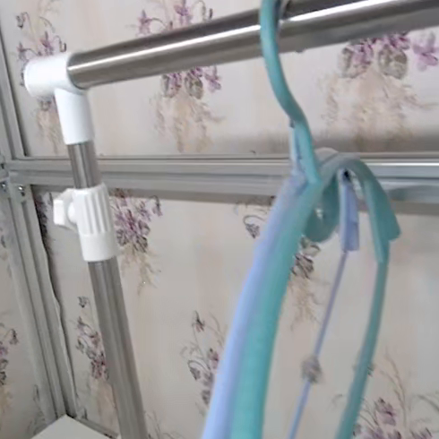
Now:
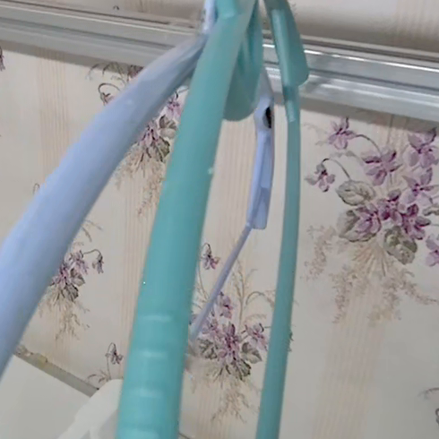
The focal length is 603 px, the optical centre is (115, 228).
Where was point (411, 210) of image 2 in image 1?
out of view
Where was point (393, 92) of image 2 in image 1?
out of view
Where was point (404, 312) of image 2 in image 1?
out of view
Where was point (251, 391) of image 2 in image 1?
out of view
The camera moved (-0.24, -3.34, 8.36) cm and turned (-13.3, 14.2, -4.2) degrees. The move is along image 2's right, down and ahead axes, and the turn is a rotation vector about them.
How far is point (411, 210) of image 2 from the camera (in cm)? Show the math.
Same point in image 1: out of view, so can't triangulate
Depth ≈ 43.5 cm
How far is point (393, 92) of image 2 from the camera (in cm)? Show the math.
Same point in image 1: out of view, so can't triangulate
Depth ≈ 36.7 cm
